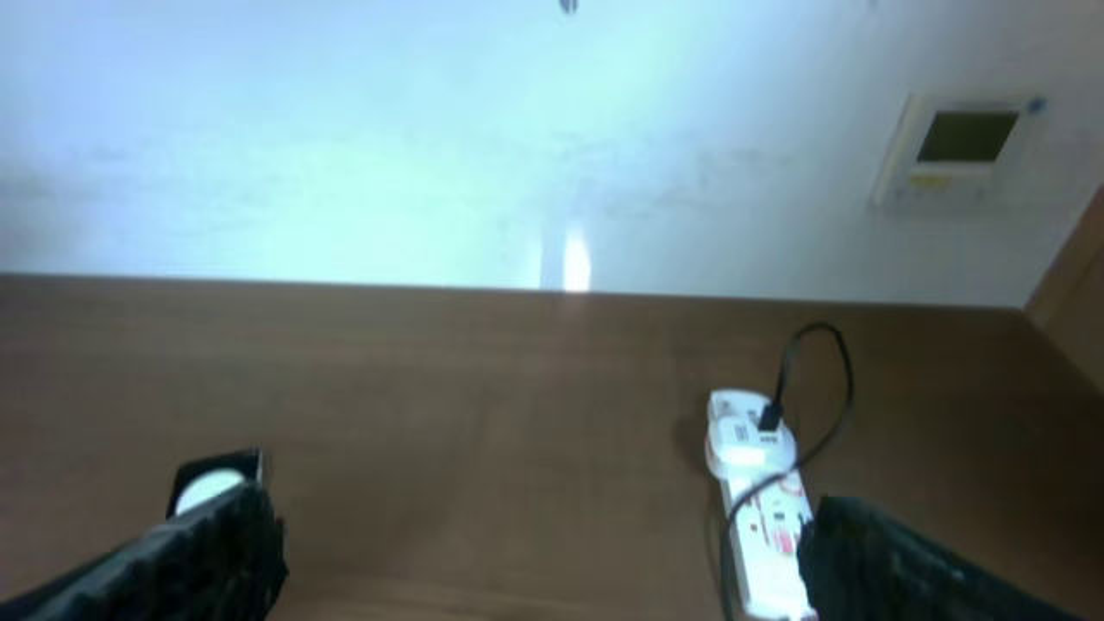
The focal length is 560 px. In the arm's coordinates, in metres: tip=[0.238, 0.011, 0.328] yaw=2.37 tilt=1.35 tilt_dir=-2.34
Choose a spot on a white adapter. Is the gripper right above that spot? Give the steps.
White adapter: pixel (749, 454)
Spot straight below the gripper: below the picture
Gap right in the picture ~ 0.163 m
Gap up in the picture ~ 0.237 m
Picture right, in the arm's axes = (cos(yaw), sin(yaw)) = (cos(2.37), sin(2.37)) = (-0.717, 0.697)
Picture up, in the arm's axes = (-sin(yaw), cos(yaw)) = (-0.697, -0.717)
Move = gap right * picture right + gap up * picture up = 0.163 * (-0.717, 0.697) + 0.237 * (-0.697, -0.717) = (-0.282, -0.056) m
Goal = tip + move = (0.238, 0.011) + (-0.282, -0.056) = (-0.044, -0.045) m
Distance to move = sqrt((-0.282)**2 + (-0.056)**2) = 0.288 m
Lined up (within 0.02 m)? 0.288 >= 0.02, so no
